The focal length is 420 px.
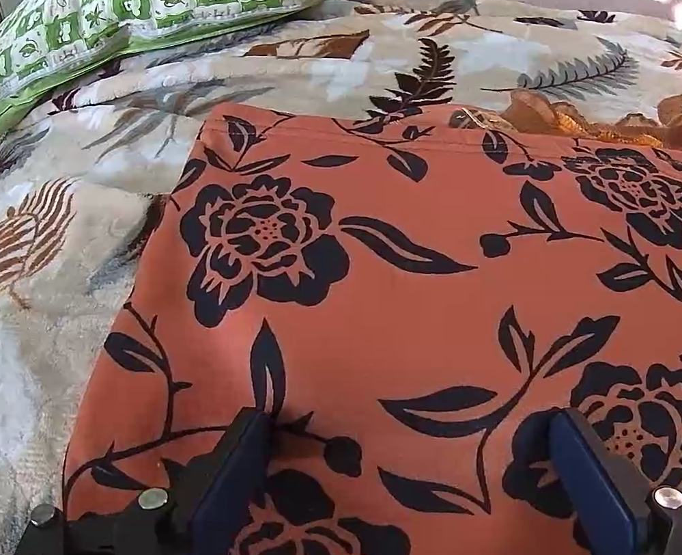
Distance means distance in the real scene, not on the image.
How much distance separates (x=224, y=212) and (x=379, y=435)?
0.368 ft

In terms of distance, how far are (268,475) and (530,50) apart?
1.404ft

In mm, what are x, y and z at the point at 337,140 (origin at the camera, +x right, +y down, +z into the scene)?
(-3, -68, 202)

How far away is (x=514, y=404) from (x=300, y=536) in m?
0.07

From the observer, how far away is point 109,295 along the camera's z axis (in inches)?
7.38

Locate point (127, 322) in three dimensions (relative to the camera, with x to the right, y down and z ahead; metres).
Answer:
(-0.081, 0.015, 0.142)

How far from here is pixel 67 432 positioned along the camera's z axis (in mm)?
139

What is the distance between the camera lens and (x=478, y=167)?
0.590 ft

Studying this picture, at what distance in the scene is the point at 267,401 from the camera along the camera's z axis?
0.12m

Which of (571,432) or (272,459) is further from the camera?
(272,459)

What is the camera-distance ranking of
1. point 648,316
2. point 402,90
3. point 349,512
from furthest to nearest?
point 402,90, point 648,316, point 349,512

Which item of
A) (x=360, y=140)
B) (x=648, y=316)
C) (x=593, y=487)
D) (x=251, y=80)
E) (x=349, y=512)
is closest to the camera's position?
(x=593, y=487)

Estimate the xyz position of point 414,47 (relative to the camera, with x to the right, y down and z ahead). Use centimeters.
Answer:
(6.2, -22.1, 35.4)

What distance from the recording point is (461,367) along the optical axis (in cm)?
11.7

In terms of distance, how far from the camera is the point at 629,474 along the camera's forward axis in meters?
0.07

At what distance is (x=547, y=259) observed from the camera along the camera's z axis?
5.48 inches

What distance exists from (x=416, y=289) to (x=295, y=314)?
0.04m

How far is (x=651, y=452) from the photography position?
8.7 centimetres

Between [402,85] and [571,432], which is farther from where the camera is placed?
[402,85]

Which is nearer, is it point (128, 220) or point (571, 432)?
point (571, 432)

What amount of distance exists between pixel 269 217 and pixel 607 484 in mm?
147

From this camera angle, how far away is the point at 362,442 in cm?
10.7

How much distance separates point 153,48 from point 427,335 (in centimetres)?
49.3
